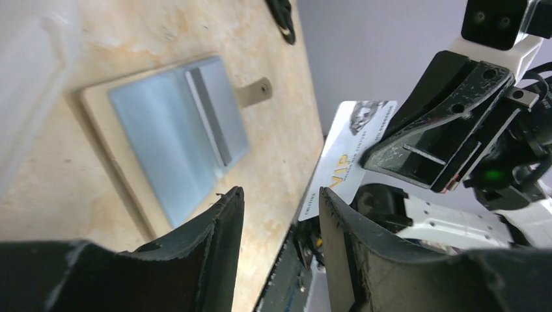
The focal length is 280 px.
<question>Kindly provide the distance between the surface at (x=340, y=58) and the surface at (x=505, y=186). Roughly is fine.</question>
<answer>My estimate is 47 centimeters.</answer>
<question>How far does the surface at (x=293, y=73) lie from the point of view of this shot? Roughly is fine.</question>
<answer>It's about 51 centimeters away.</answer>
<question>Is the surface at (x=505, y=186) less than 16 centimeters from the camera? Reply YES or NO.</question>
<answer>NO</answer>
